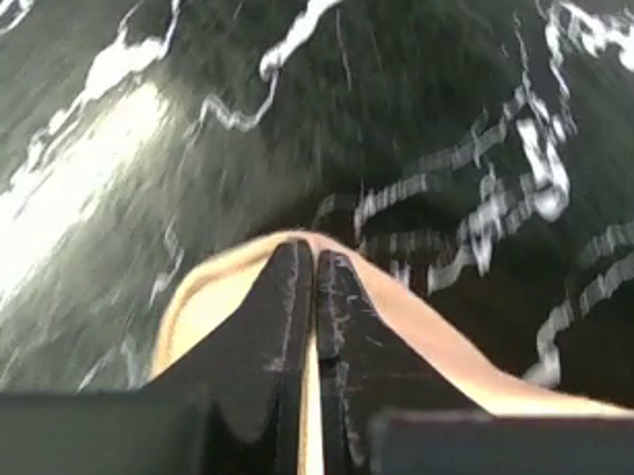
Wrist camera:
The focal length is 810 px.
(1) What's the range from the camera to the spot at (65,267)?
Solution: 0.268 m
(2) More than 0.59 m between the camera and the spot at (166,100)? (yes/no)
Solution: no
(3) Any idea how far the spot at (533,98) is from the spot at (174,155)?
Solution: 0.121 m
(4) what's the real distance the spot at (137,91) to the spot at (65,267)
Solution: 0.063 m
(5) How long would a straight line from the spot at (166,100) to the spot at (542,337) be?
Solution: 0.150 m
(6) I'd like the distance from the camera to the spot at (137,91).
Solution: 0.261 m
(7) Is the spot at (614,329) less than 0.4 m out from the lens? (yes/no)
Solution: yes
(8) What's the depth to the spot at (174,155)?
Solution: 0.264 m
